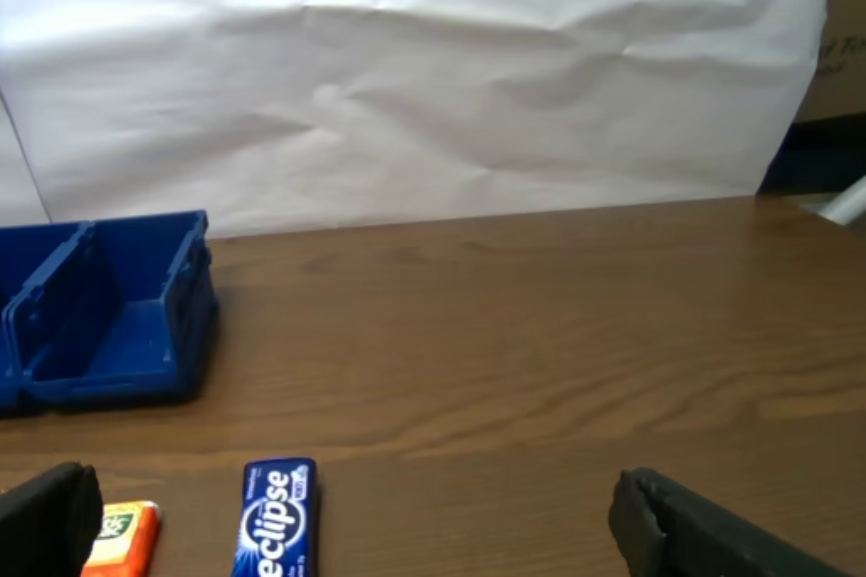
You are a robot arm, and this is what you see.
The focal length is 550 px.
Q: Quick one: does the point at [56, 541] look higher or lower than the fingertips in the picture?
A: lower
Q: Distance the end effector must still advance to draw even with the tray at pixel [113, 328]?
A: 314 mm
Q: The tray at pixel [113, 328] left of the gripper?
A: yes
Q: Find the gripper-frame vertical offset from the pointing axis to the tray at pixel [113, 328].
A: down: 164 mm
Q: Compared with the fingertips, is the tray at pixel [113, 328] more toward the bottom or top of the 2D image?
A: top
